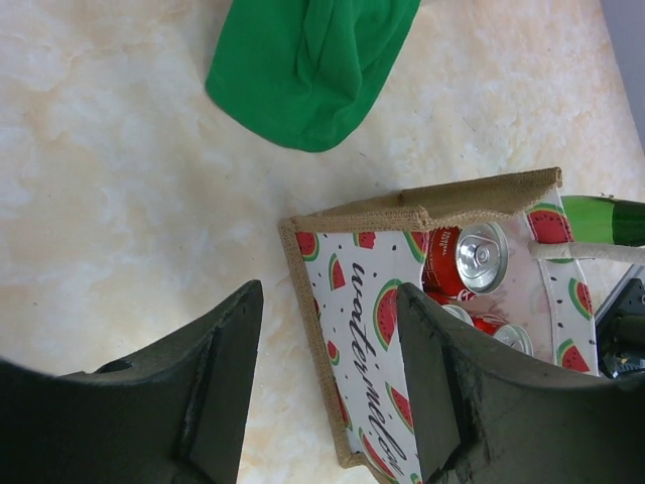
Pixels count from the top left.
(1) Estimate depth: the point at (149,146). No need to be exact. Reply in plain English.
Solution: 27 centimetres or so.
(2) Checking: how far is the point at (149,146) from the point at (495,425)? No need to be exact. Reply in plain English.
Solution: Roughly 28 centimetres.
(3) Distance of the point at (160,437) from the lens? No need to be exact. Reply in plain English.
Solution: Approximately 6 centimetres.
(4) Report the depth value at the point at (452,144). No need to be exact. Reply in plain English.
Solution: Looks like 42 centimetres.
(5) How far are the point at (452,144) and the point at (160,437) from each other? No need to be exact. Reply in plain English.
Solution: Estimated: 42 centimetres.
(6) So is the point at (313,370) further from the camera than 15 centimetres, would you say? Answer yes or no.
Solution: yes
(7) Looking at this photo, what's the depth of the point at (551,123)? No need to be exact. Reply in plain English.
Solution: About 52 centimetres.
